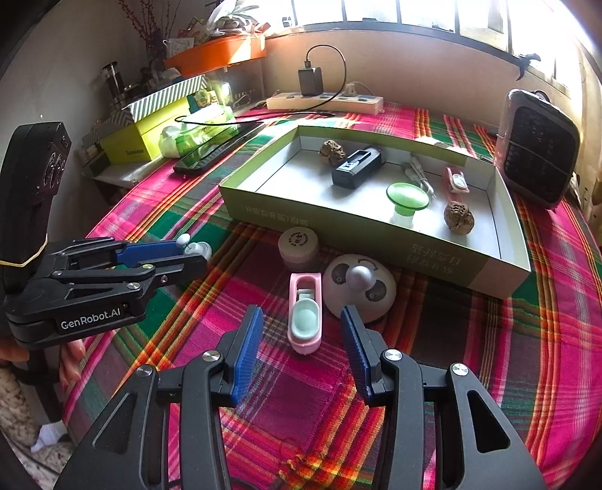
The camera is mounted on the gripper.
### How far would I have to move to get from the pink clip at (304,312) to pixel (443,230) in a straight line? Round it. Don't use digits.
thirteen centimetres

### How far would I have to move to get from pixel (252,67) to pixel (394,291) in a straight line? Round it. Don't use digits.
sixty-six centimetres

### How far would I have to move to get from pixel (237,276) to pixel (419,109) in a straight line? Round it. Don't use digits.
fifty-two centimetres

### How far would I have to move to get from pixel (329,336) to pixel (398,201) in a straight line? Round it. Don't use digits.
ten centimetres

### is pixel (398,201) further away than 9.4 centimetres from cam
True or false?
true

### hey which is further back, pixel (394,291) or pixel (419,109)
pixel (419,109)

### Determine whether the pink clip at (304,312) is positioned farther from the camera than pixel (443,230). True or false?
false

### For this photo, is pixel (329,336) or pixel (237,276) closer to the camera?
pixel (329,336)

